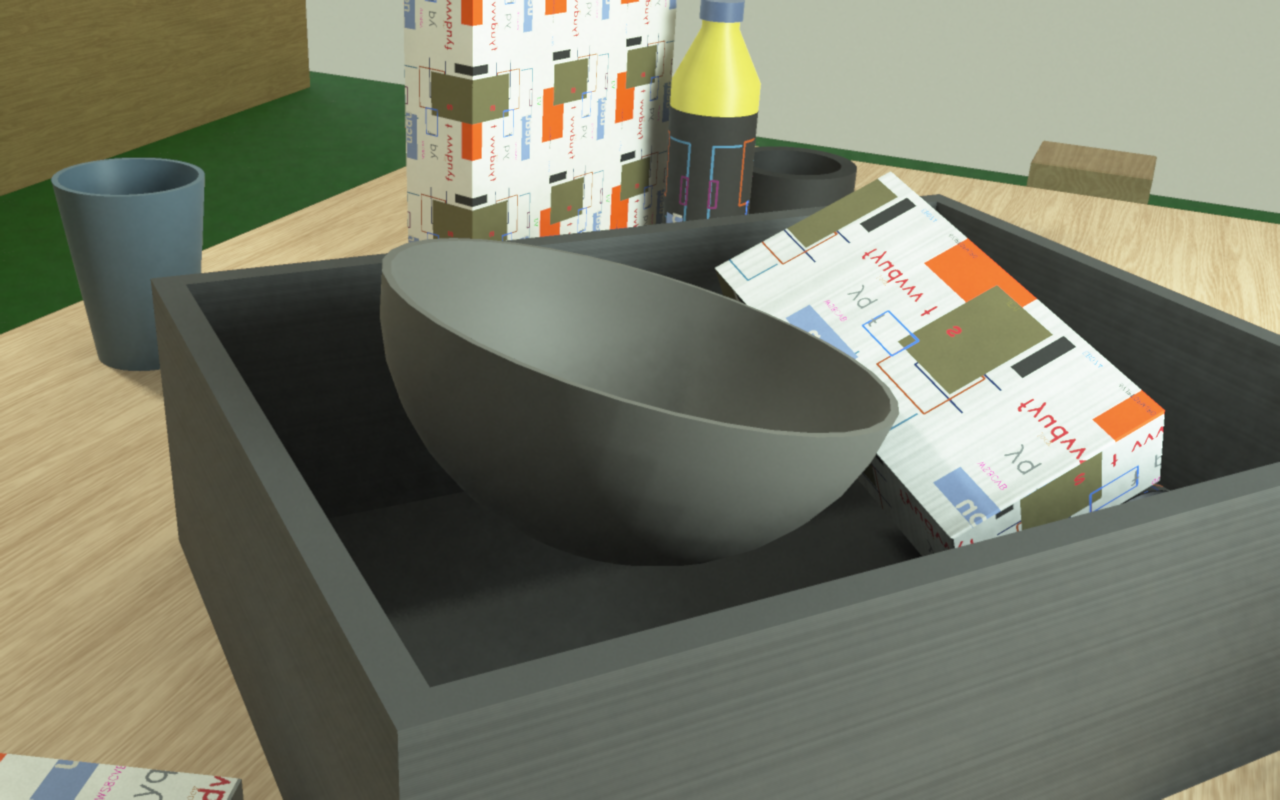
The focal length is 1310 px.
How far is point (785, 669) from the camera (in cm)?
32.9
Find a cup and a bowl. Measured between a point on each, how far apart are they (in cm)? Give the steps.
Cup: at (129, 245), depth ≈ 68.2 cm
Bowl: at (610, 446), depth ≈ 36.9 cm
Difference in the image plane ≈ 27.5 cm
Depth difference = 68.2 - 36.9 = 31.3 cm
Straight-line distance = √(difference in the image plane² + depth difference²) = √(27.5² + 31.3²) = 41.7 cm
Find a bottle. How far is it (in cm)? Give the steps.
Pixel: (712, 121)
Edges: (670, 109), (757, 115)
Apparent span = √((757 - 670)² + (115 - 109)²) = 87 px
Actual span ≈ 6.0 cm
Depth = focal length · actual span / apparent span = 1310 · 6.0 / 87 = 90.3 cm
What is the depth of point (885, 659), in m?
0.347
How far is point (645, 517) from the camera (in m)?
0.386
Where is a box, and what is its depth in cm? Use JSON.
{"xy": [956, 371], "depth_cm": 49.2}
